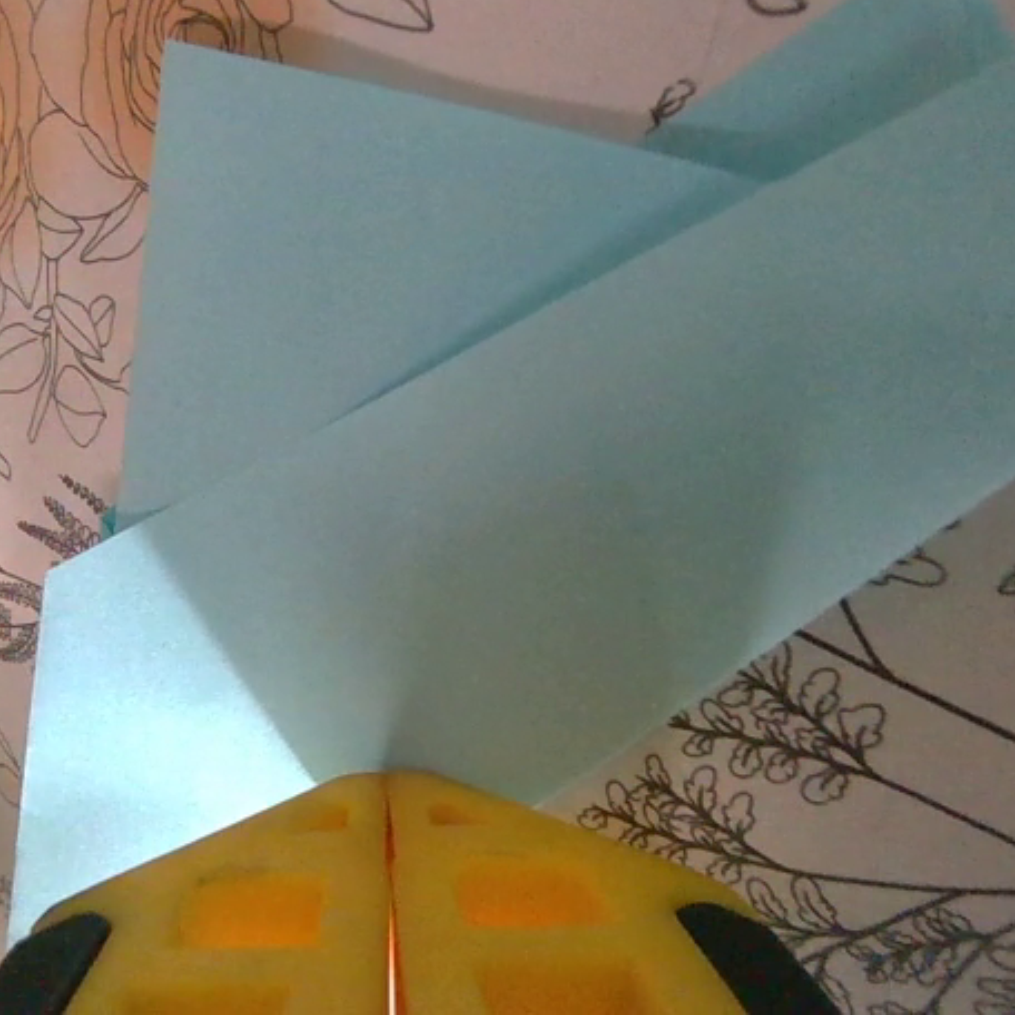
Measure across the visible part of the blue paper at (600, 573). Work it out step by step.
Real size ≈ 3.4 cm
Edge pixels: (479, 347), (672, 708)
Size in the image = √((672 − 479)² + (708 − 347)²) = 409 px
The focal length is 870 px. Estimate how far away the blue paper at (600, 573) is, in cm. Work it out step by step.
Distance = focal length × real size ÷ size in the image = 870 × 3.4 ÷ 409 = 7.2 cm
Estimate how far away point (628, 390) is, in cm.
6.8
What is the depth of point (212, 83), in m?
0.080
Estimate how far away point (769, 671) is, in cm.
6.7
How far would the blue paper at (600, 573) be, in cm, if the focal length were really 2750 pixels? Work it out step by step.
Distance = focal length × real size ÷ size in the image = 2750 × 3.4 ÷ 409 = 22.9 cm
